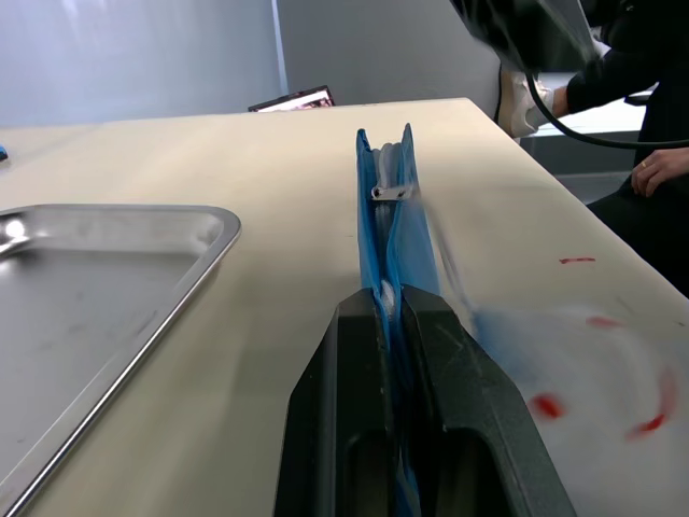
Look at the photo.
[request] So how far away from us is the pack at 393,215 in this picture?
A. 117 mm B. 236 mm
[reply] A
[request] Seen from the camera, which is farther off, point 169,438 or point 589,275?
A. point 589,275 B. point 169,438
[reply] A
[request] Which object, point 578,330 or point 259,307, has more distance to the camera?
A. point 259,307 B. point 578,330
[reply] A
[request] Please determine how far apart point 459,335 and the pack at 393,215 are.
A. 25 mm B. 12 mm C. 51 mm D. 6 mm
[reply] C
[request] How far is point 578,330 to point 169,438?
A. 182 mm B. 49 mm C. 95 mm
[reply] A
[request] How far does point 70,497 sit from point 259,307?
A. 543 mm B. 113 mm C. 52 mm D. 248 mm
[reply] B
